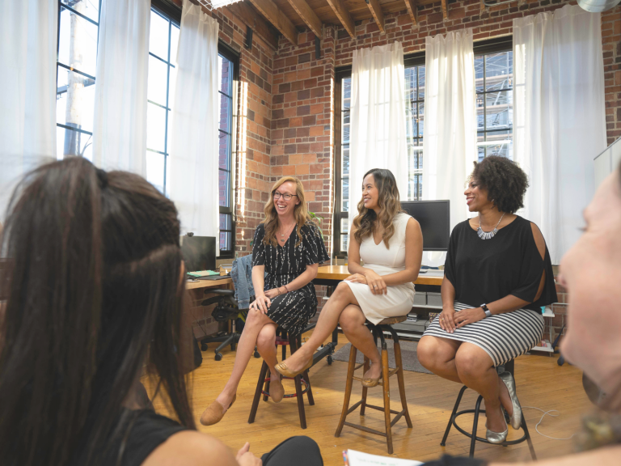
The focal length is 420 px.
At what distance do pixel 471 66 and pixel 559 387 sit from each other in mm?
3294

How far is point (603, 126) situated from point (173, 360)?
15.4 feet

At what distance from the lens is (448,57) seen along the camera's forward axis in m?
4.62

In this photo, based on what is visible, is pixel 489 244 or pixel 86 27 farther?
pixel 86 27

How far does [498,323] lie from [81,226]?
76.2 inches

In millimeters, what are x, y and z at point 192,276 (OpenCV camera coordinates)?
(-1046, 384, 3709)

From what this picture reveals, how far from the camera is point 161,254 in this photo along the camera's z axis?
592 millimetres

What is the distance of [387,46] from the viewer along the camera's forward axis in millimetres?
4902

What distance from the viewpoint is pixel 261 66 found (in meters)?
5.29

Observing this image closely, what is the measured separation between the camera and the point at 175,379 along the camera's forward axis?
0.66 metres

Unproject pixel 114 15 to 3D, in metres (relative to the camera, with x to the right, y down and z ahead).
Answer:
(-1.58, -1.74, 3.35)

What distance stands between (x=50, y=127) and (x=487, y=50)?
14.3 ft

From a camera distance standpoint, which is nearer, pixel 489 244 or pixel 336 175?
pixel 489 244

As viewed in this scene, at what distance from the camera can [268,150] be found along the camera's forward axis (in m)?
5.45

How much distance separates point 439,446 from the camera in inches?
83.2

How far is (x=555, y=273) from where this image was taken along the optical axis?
13.7 feet

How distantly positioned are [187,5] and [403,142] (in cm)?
267

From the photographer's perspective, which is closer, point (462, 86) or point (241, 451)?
point (241, 451)

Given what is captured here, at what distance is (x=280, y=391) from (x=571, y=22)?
439cm

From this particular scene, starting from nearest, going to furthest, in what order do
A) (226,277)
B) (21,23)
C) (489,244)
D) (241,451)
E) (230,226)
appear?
(241,451)
(489,244)
(21,23)
(226,277)
(230,226)

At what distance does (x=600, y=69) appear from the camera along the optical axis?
4043 millimetres

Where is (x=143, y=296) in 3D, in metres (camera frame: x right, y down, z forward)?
(-0.23, 0.09, 0.57)

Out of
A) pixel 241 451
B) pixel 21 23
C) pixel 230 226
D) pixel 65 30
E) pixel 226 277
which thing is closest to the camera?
pixel 241 451
